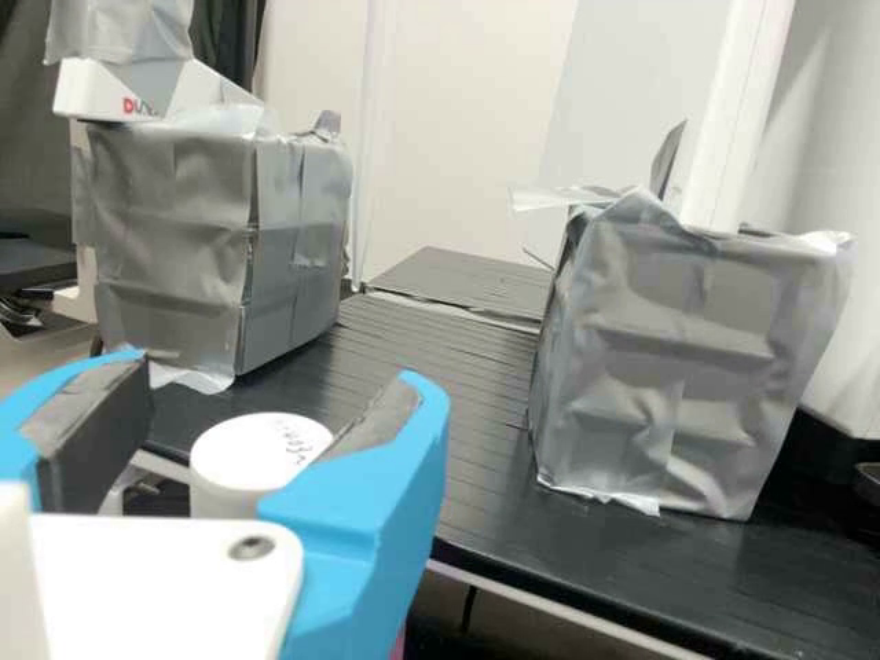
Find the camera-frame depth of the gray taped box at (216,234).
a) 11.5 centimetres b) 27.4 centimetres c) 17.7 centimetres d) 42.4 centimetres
b
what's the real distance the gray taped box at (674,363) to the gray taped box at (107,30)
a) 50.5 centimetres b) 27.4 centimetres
b
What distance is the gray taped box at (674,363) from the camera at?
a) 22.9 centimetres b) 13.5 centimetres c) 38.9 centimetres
a
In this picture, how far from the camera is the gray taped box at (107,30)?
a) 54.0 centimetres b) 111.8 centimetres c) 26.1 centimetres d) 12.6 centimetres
c
